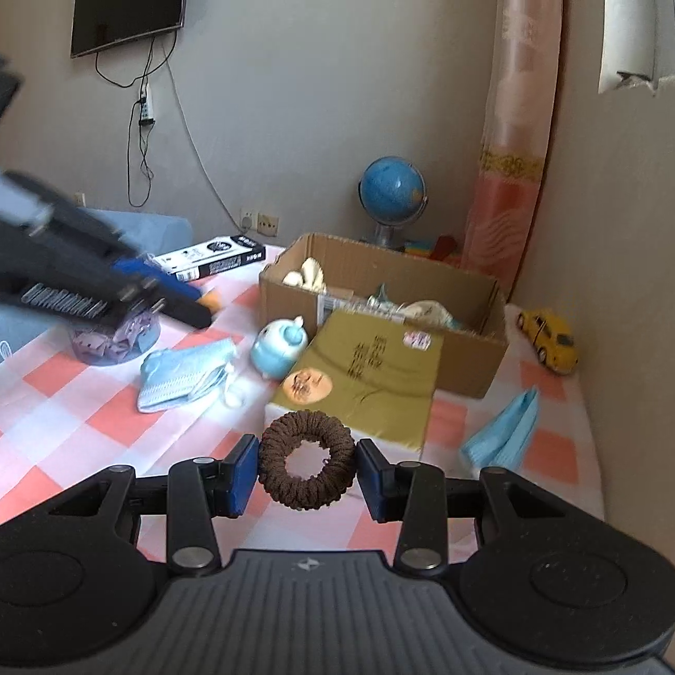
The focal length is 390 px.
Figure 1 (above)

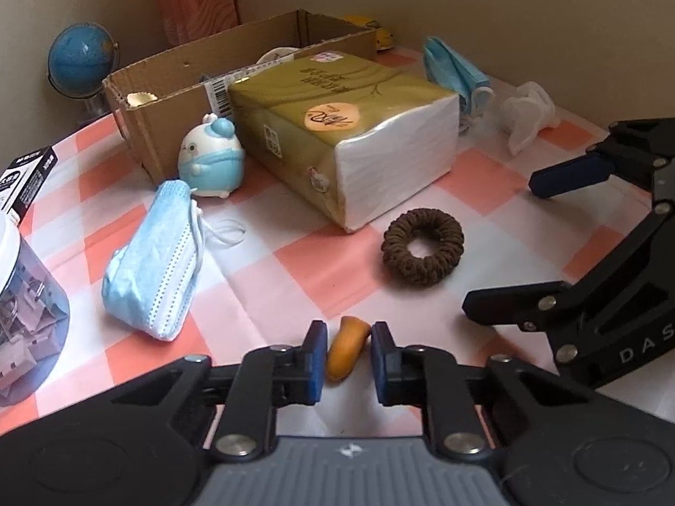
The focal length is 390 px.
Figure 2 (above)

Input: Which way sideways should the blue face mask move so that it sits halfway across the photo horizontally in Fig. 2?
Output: Left
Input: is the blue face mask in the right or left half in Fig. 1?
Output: Left
